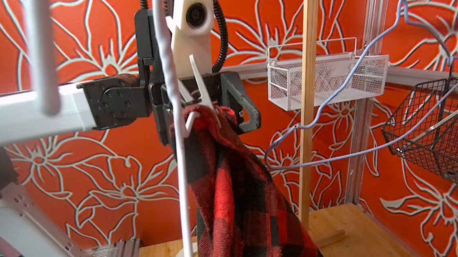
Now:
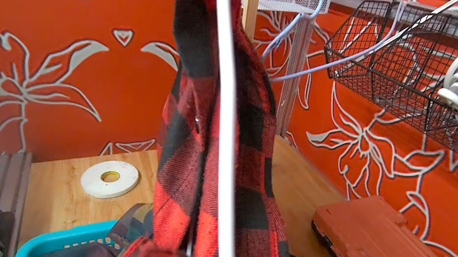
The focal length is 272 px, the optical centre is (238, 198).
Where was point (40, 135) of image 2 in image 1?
[145, 224]
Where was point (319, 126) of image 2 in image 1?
[393, 192]
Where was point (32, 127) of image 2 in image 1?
[140, 218]
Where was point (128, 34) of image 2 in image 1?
hidden
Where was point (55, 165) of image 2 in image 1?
[156, 248]
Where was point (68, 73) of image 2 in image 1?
[167, 176]
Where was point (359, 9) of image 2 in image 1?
[416, 87]
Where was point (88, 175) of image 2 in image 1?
[180, 256]
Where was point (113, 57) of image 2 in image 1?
hidden
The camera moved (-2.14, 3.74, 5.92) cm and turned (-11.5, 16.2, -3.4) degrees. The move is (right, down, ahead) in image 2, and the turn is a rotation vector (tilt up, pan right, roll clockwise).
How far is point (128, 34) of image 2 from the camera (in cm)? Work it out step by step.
Same point in image 1: hidden, so can't triangulate
Estimated depth ≈ 62.1 cm
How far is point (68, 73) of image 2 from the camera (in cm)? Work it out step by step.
Same point in image 1: (167, 176)
Lens distortion: small, but non-square pixels can throw off triangulation
Estimated depth ≈ 61.7 cm
